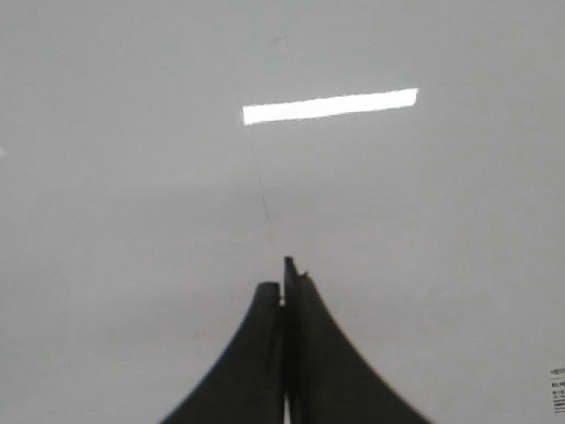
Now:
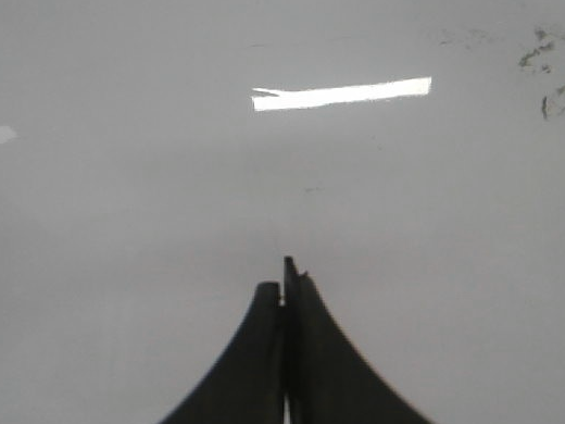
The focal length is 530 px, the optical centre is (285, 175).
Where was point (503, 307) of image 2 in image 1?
[500, 168]
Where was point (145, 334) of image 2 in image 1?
[85, 209]
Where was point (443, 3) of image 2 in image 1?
out of view
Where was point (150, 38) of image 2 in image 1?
out of view
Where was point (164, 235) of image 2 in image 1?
[107, 91]
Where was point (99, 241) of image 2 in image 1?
[32, 100]
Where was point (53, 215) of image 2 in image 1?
out of view
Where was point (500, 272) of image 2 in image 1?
[496, 127]
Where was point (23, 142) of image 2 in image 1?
out of view
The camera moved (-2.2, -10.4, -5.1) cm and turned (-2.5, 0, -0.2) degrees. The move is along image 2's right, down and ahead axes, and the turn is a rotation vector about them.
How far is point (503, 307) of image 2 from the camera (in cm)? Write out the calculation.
Same point in image 1: (500, 168)
Lens distortion: small
Corrected for the turn = (500, 168) rotated by (2.5, 0, 0.2) degrees = (500, 146)
Parallax in y = 146 - 307 = -161 px
Pixels from centre = 146 - 175 = -29 px
Depth = (focal length * move down - pixels from centre * move ahead) / parallax = (530 * (-10.4) - (-29) * (-5.1)) / (-161) = (-5512 - 147.9) / (-161) = -5659.9 / (-161) = 35.2 cm
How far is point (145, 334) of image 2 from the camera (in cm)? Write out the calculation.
Same point in image 1: (85, 209)
Lens distortion: small
Corrected for the turn = (85, 209) rotated by (2.5, 0, 0.2) degrees = (85, 185)
Parallax in y = 185 - 334 = -149 px
Pixels from centre = 185 - 175 = 10 px
Depth = (focal length * move down - pixels from centre * move ahead) / parallax = (530 * (-10.4) - 10 * (-5.1)) / (-149) = (-5512 - (-51)) / (-149) = -5461 / (-149) = 36.7 cm
